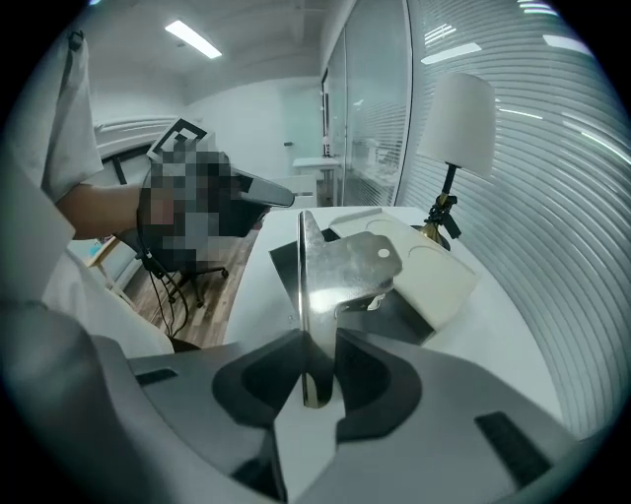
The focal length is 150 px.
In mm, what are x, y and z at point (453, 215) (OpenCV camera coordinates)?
(465, -134, 395)

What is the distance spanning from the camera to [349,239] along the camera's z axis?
12.1 cm

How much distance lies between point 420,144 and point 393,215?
0.283 metres

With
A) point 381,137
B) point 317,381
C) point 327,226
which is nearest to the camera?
point 317,381

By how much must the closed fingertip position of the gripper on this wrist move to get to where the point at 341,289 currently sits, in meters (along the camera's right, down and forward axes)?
(0.025, -0.027, 0.001)

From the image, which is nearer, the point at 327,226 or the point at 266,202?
the point at 266,202

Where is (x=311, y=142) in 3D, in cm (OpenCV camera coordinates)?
(-12.5, -251.8, 288.2)

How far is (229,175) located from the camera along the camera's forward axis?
5.66 inches

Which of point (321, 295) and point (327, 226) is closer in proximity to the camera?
point (321, 295)

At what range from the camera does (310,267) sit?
114 millimetres

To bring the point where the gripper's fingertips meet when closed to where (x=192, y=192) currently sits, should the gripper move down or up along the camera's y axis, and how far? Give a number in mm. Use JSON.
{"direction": "up", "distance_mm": 120}

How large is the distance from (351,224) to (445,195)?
222 millimetres

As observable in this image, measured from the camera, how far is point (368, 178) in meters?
1.061

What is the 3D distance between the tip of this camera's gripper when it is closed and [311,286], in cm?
2.9

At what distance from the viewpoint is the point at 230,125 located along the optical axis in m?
2.415

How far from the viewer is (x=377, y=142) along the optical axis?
0.806m

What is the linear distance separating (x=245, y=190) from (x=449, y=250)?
43.3 centimetres

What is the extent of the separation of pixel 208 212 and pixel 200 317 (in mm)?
1272

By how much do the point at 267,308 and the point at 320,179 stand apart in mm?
3711

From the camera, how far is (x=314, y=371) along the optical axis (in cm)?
8.8

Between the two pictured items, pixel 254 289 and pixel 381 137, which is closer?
pixel 254 289

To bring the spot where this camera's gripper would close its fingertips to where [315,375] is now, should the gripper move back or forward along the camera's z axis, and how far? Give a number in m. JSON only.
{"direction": "back", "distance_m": 0.019}

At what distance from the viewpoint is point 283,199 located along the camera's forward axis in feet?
0.618

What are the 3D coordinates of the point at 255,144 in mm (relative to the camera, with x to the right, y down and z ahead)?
(-1375, -2494, 2784)

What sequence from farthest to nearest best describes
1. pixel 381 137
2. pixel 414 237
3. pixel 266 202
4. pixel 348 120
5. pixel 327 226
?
pixel 348 120, pixel 381 137, pixel 327 226, pixel 414 237, pixel 266 202

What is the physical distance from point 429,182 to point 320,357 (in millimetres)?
688

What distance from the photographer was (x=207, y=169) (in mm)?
129
